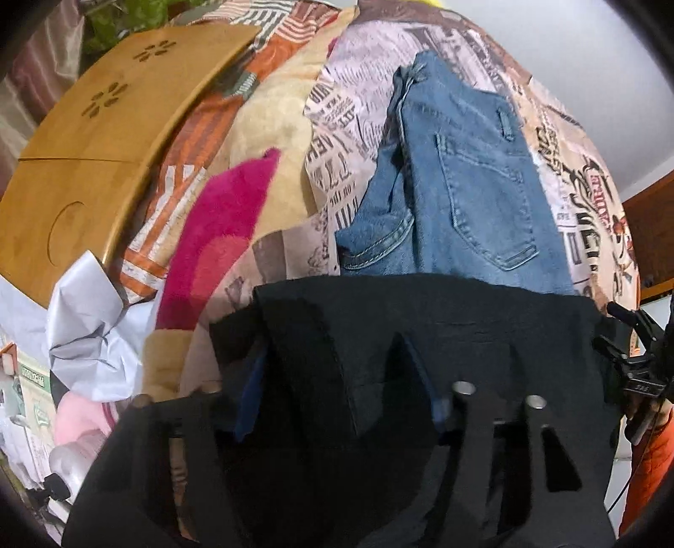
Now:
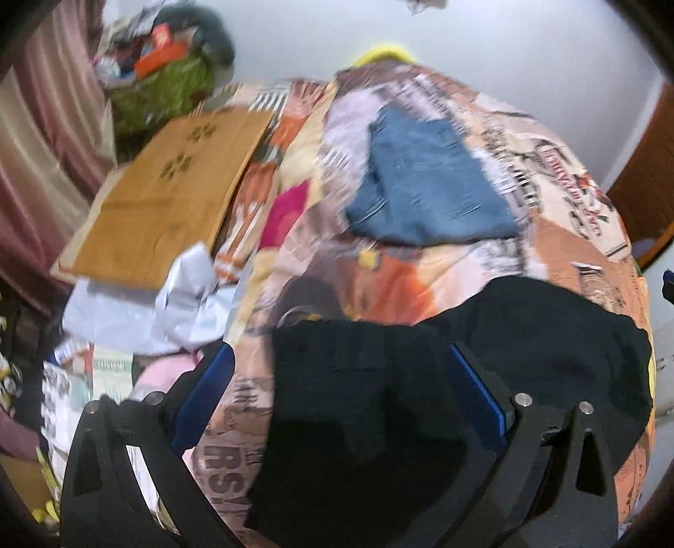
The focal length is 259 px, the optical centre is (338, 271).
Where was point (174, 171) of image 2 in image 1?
[100, 106]
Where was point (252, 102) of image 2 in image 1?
[239, 17]
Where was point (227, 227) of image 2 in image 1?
[149, 200]
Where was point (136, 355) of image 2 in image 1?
[53, 371]
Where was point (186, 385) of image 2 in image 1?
on the gripper
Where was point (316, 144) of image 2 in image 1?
[310, 79]
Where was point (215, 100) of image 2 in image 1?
[194, 13]
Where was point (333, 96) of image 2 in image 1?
[349, 22]
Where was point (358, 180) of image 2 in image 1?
[369, 162]
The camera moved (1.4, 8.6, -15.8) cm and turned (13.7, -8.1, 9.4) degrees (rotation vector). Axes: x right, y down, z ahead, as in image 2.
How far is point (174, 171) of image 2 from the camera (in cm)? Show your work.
Same point in image 1: (100, 106)
Lens distortion: too large to triangulate
Depth by eye ~ 41.6 cm
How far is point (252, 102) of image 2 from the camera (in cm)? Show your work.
Same point in image 1: (239, 17)
Lens distortion: too large to triangulate
Depth by eye ~ 64.9 cm
